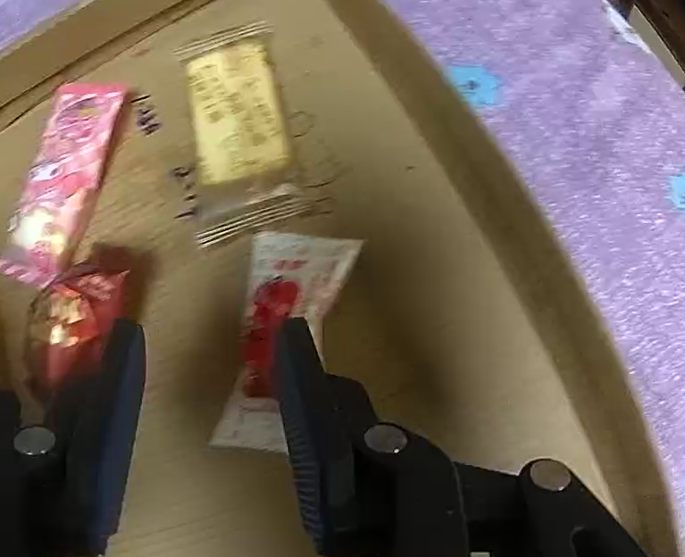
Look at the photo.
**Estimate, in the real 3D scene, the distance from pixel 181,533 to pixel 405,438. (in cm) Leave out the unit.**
12.8

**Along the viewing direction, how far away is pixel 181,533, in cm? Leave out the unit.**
17.7

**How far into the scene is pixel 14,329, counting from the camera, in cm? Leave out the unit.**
20.9

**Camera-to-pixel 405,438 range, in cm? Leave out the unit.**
8.8

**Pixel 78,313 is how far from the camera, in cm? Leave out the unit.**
17.1

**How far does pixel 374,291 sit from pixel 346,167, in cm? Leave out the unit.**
4.8

